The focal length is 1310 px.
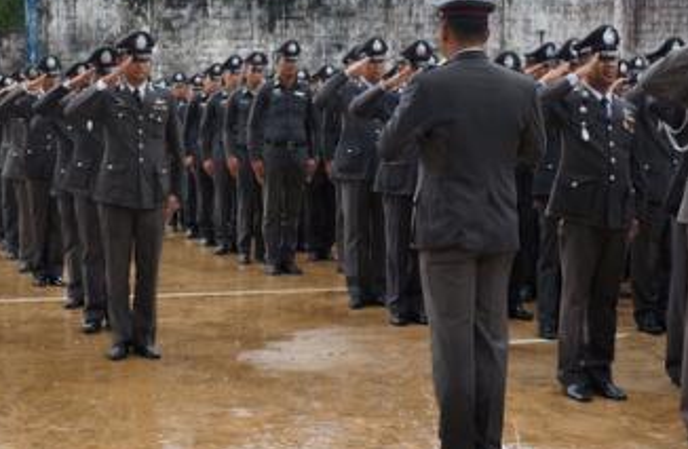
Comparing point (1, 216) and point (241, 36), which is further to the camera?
point (241, 36)

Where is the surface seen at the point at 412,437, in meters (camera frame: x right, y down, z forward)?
(0.27, 0.84, 5.18)

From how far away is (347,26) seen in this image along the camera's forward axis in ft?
77.0

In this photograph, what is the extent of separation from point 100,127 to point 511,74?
318 cm

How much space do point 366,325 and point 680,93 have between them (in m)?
3.16

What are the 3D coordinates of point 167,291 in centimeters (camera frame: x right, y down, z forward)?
(-124, 48, 919)

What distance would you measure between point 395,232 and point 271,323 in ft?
3.18

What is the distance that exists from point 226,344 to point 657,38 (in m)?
16.3

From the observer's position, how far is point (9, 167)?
33.0 feet

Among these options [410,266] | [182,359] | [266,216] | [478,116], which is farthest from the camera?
[266,216]

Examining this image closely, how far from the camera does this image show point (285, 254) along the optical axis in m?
10.2

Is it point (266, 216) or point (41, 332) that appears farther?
point (266, 216)

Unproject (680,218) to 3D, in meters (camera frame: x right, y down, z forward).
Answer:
(1.28, -0.02, 5.20)

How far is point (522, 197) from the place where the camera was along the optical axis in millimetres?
8297

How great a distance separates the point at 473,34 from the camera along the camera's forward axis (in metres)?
4.68

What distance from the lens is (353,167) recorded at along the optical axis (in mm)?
8810

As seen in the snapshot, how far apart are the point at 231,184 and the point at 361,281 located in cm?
368

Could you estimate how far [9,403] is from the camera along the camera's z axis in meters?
5.62

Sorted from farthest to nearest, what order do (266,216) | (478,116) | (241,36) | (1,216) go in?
(241,36) > (1,216) > (266,216) > (478,116)

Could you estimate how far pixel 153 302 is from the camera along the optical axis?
678 centimetres

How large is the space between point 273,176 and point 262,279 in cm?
80

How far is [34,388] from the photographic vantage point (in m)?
5.93
